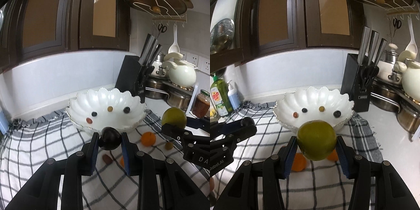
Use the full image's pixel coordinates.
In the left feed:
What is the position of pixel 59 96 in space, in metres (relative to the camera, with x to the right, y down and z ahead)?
(-0.211, -0.040, 0.431)

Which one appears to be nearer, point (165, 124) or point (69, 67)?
point (165, 124)

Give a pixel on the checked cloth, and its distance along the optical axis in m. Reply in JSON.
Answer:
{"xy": [30, 145], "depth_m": 0.247}

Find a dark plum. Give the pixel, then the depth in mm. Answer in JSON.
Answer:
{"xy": [109, 140], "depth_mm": 107}

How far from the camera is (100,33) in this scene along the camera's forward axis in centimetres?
46.5

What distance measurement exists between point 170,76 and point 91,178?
52.6 cm

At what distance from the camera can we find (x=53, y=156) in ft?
0.749

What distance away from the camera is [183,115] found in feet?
0.423

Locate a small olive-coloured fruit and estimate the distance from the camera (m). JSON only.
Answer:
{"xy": [169, 145], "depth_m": 0.230}

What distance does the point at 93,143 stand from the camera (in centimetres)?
9.3

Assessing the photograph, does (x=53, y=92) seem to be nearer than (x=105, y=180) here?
No

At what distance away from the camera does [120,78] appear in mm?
480

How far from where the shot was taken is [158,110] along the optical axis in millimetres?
429

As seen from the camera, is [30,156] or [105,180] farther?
[30,156]

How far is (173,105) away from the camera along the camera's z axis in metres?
0.441

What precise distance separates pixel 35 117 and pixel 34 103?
65 mm

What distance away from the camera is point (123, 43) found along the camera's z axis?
56.1cm

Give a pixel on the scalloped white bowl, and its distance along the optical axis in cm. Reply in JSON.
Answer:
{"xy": [82, 103], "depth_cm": 41.4}

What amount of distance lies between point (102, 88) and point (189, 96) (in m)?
0.442

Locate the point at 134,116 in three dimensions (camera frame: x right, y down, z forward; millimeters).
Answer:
(110, 41, 358)

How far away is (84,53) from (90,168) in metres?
0.454
